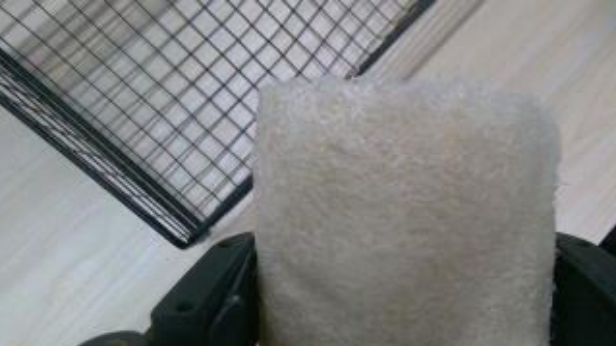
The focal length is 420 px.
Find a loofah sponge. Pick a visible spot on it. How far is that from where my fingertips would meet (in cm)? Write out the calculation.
Where the fingertips would meet: at (395, 260), depth ≈ 11.4 cm
Loofah sponge: at (404, 271), depth ≈ 7.0 cm
Ahead = object depth − fingertip depth = 7.0 − 11.4 = -4.4 cm
Right of the fingertips ≈ -0.2 cm
Down from the fingertips ≈ -0.1 cm
Total distance = √(ahead² + right² + down²) = √((-4.4)² + (-0.2)² + (-0.1)²) = 4.4 cm
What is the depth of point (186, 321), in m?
0.065
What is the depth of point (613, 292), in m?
0.072
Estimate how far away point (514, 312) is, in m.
0.077
